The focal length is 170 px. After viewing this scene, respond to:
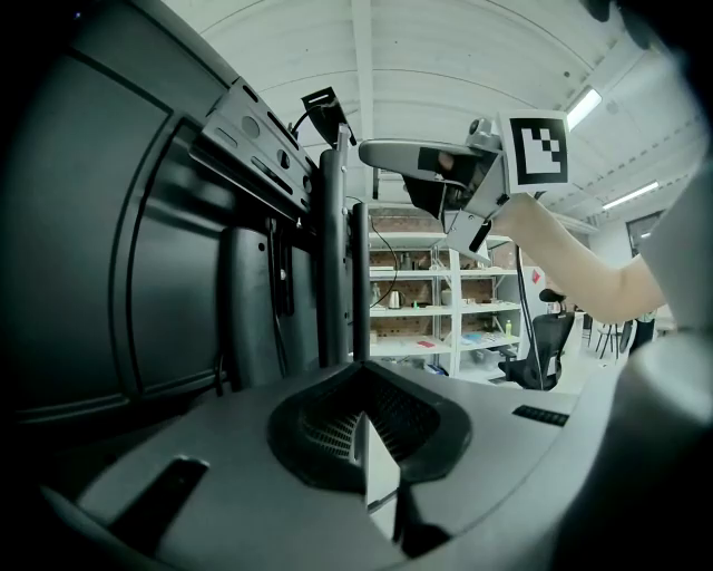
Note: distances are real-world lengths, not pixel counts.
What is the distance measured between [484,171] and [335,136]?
2.139 ft

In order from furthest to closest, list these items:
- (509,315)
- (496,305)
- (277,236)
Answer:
1. (509,315)
2. (496,305)
3. (277,236)

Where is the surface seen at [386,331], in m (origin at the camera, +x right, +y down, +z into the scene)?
(0.372, 0.752, 2.383)

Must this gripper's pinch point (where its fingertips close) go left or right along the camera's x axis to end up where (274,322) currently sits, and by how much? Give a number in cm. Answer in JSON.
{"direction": "left", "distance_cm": 14.2}

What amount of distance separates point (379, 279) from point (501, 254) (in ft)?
6.115

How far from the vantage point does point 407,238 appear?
1.872 meters

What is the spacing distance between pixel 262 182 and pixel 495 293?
9.939 ft

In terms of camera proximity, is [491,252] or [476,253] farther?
[491,252]

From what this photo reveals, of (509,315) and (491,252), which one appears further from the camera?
(491,252)

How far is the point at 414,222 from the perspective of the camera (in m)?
2.483

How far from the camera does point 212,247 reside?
181mm

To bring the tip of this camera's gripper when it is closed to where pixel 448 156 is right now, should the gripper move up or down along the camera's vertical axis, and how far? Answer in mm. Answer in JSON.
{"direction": "up", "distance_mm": 157}

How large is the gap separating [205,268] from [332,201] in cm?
22.0

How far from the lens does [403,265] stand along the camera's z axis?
1.853 meters

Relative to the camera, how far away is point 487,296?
7.546 feet

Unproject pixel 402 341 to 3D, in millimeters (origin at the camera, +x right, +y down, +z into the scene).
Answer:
(535, 782, 2034)

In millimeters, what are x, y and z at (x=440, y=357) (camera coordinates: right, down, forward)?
(1149, 1110, 2169)

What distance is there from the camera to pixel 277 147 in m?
0.187

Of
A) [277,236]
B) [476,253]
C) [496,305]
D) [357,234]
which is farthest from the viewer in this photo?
[496,305]

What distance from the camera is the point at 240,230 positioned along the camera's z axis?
20.2 cm

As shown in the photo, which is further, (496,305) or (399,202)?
(399,202)

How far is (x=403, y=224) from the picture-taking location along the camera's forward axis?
8.169 feet

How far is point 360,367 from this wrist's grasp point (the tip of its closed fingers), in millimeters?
13

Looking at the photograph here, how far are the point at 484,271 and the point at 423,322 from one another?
1095mm

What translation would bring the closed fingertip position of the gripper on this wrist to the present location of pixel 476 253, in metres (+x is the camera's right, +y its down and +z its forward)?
(0.118, -0.082, 0.052)

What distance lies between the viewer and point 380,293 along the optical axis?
237.5 centimetres

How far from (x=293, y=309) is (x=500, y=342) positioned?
2374mm
